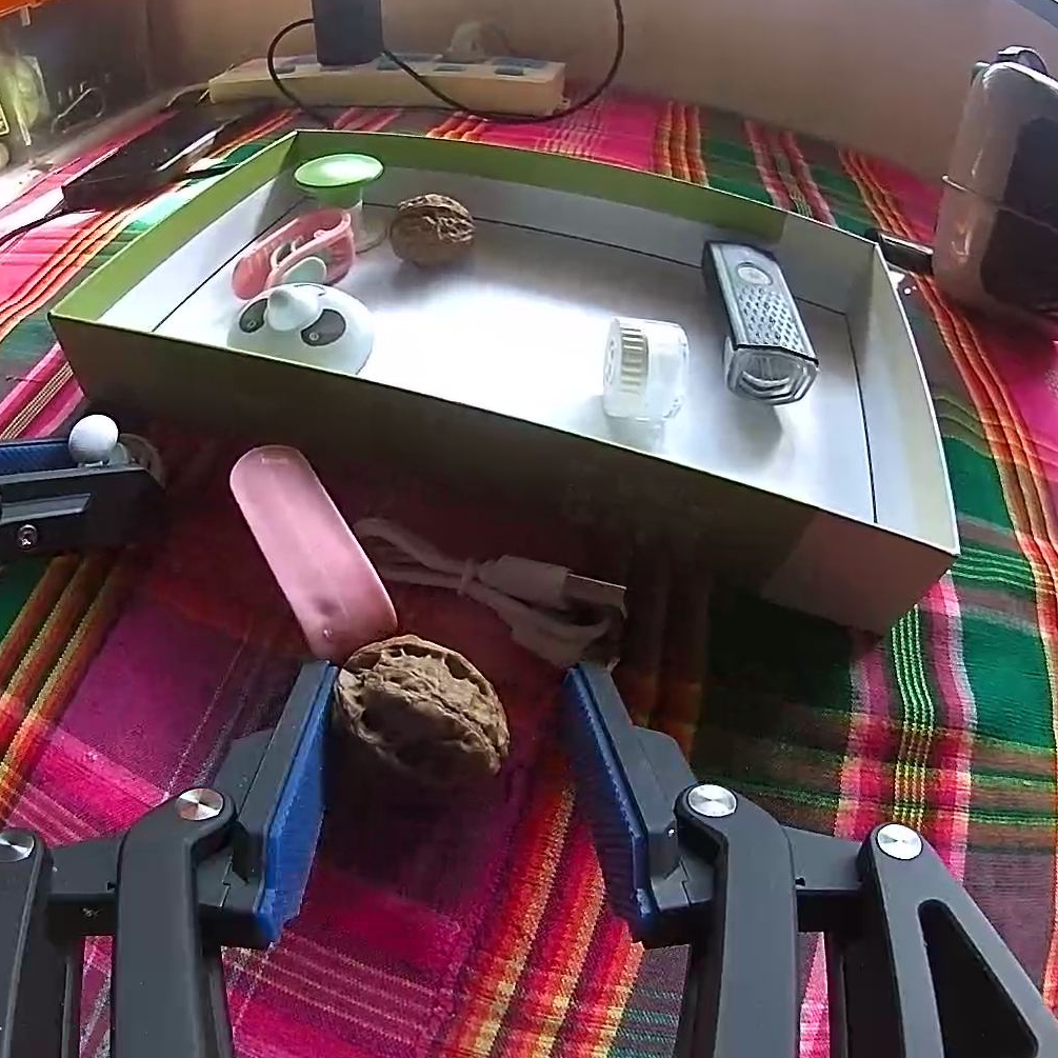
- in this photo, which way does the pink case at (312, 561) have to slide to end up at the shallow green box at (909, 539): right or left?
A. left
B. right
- B. right
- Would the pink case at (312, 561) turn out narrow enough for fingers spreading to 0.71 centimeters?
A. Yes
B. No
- B. No
